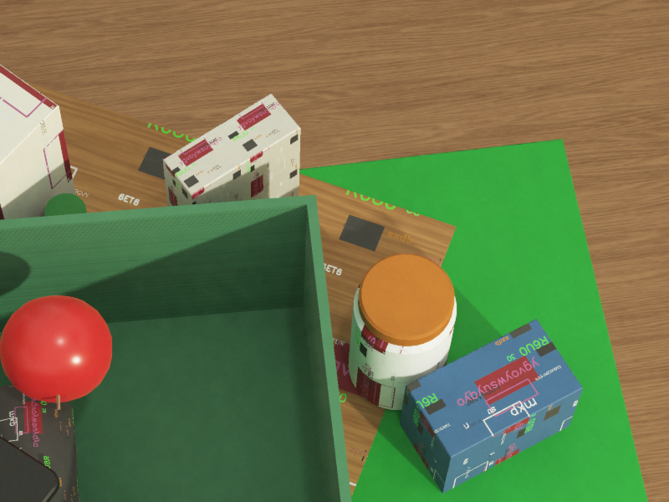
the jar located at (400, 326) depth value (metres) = 1.34
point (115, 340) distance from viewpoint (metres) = 1.47
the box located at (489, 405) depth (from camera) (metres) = 1.38
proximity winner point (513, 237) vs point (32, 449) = point (32, 449)
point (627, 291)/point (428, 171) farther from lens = point (627, 291)
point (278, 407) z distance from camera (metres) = 1.45
